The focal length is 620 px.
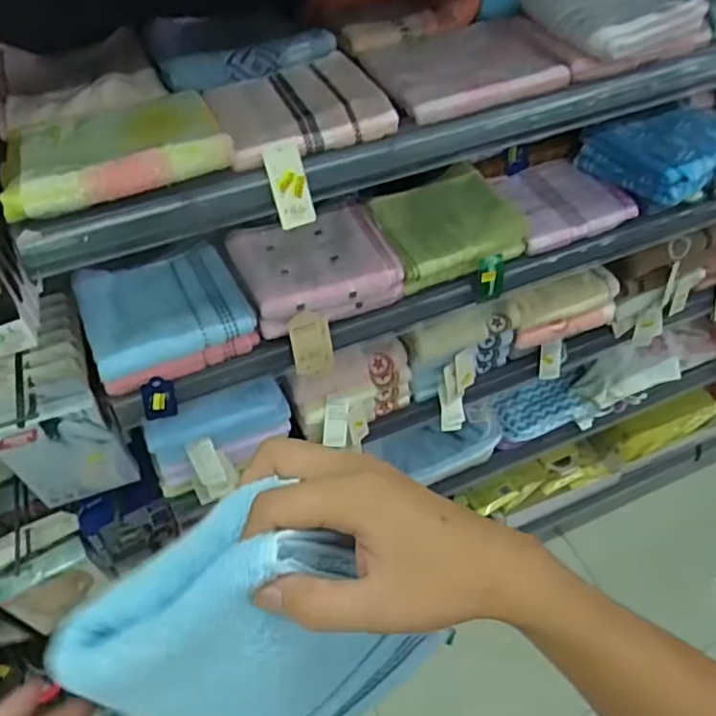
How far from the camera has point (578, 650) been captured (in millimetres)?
298

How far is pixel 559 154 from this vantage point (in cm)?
95.7

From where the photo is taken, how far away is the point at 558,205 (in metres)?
0.909

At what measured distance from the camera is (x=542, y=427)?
4.300 feet

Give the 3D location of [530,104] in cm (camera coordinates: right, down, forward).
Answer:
(18.9, -27.7, 67.5)

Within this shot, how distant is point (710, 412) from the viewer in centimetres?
158.6

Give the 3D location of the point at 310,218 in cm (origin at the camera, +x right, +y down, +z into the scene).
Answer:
(-4.8, -14.0, 62.1)

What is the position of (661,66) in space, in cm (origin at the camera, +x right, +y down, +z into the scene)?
(35.1, -33.7, 71.2)

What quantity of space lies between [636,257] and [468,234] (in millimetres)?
353

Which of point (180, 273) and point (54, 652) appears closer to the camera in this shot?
point (54, 652)

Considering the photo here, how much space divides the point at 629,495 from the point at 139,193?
1.513 meters

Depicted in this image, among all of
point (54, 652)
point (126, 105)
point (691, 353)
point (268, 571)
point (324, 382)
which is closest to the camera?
point (268, 571)

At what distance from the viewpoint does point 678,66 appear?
725mm

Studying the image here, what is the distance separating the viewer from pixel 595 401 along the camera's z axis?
1.282 meters

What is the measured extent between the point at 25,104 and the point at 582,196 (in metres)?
0.735

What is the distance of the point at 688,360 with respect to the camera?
4.626ft

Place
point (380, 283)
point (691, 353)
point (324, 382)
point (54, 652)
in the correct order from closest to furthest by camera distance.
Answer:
point (54, 652)
point (380, 283)
point (324, 382)
point (691, 353)

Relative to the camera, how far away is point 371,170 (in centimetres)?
63.3

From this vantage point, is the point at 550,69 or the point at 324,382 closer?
the point at 550,69

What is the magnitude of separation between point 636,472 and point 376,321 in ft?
3.561

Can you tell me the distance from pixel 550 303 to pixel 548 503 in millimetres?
791

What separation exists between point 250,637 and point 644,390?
3.998 feet

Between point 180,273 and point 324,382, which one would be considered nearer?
point 180,273
